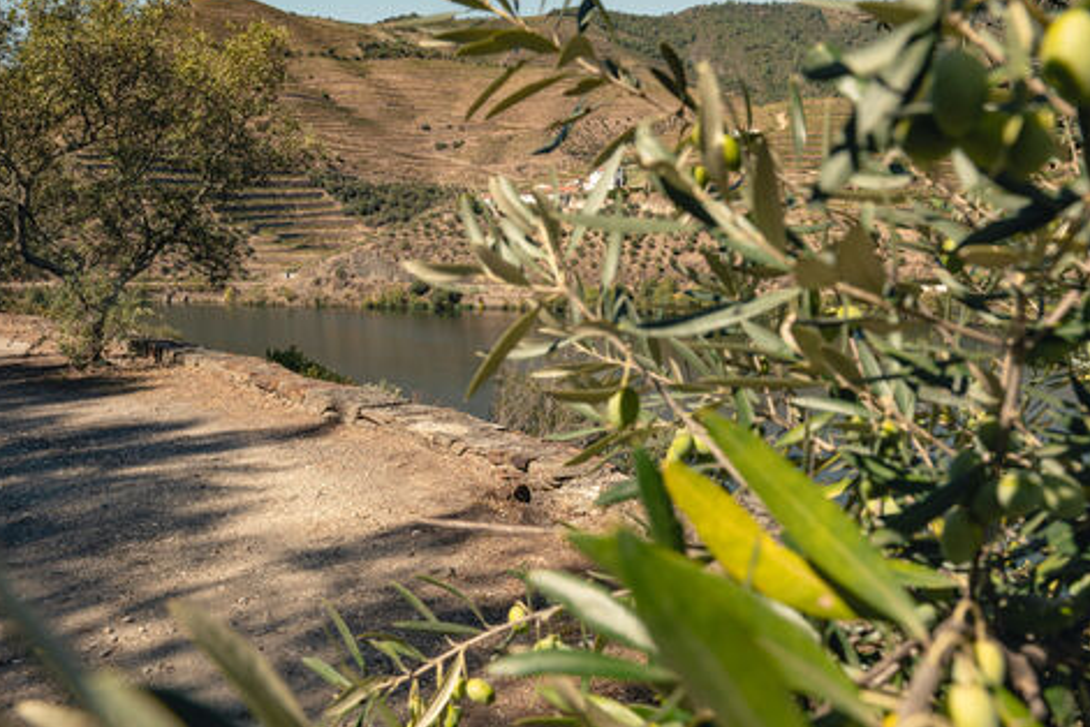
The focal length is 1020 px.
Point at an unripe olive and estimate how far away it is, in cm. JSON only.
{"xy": [1074, 54], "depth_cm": 24.7}
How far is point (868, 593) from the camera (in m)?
0.25
